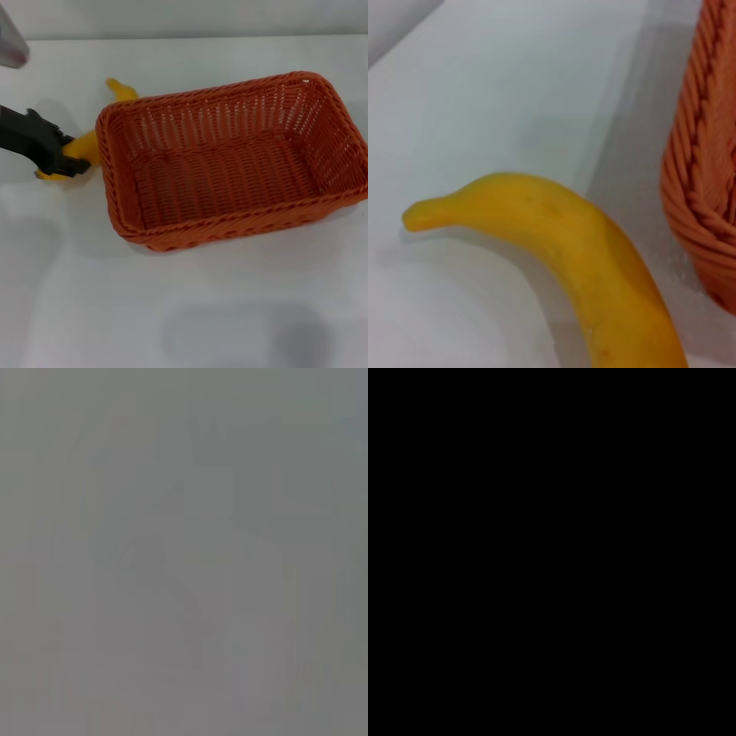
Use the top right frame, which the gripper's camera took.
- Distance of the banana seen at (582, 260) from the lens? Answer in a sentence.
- The banana seen at (582, 260) appears at a camera distance of 20.6 centimeters.
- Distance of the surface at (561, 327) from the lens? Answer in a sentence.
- The surface at (561, 327) appears at a camera distance of 23.2 centimeters.
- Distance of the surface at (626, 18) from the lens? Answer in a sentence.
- The surface at (626, 18) appears at a camera distance of 37.0 centimeters.
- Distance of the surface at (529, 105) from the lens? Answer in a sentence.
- The surface at (529, 105) appears at a camera distance of 31.9 centimeters.
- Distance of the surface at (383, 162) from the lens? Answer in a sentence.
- The surface at (383, 162) appears at a camera distance of 29.2 centimeters.
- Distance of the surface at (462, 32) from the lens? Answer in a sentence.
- The surface at (462, 32) appears at a camera distance of 36.2 centimeters.
